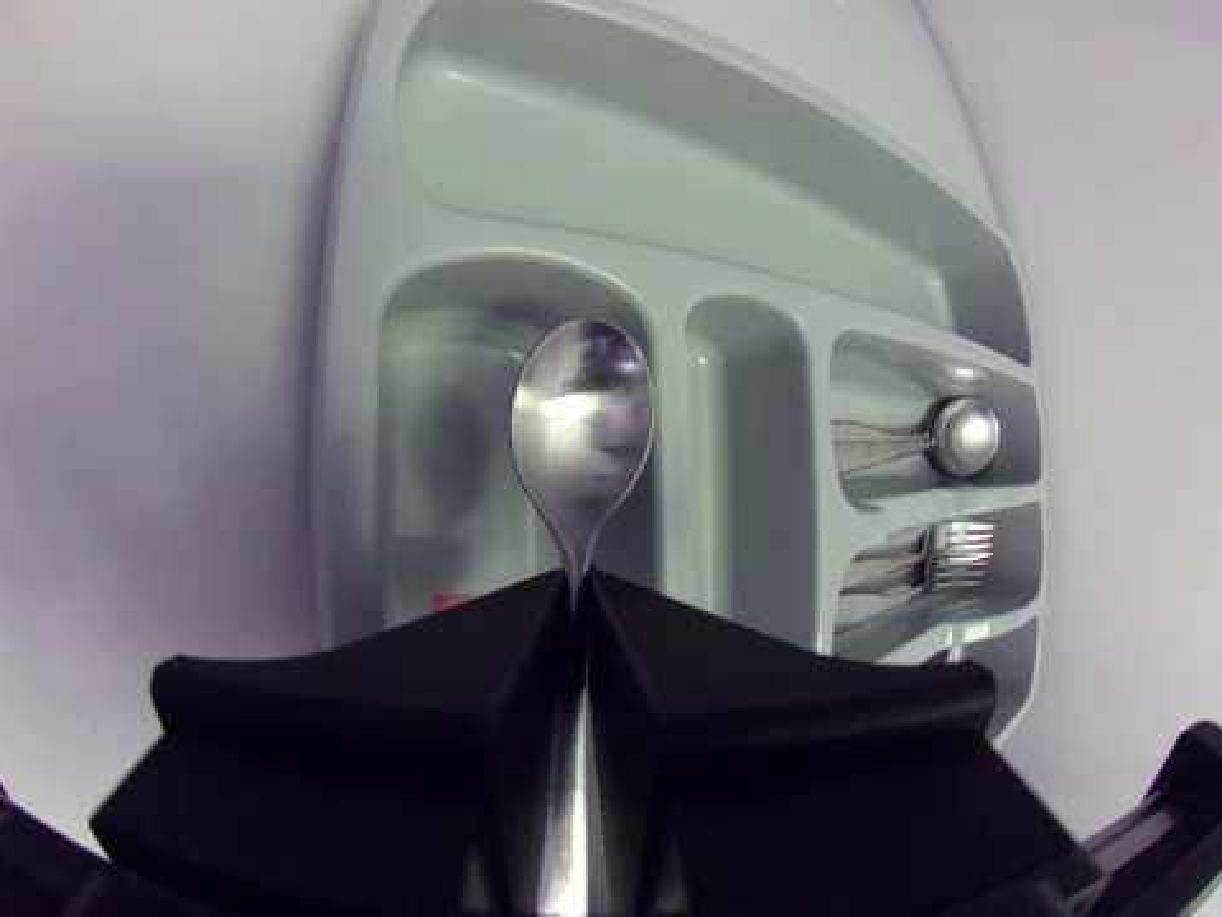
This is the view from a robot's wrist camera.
Query: width of the spoon at 586,403? Reply in plain English.
Result: 2.4 centimeters
Query: Please, the length of the spoon at 586,403? Reply in plain English.
Result: Estimated 4.7 centimeters.
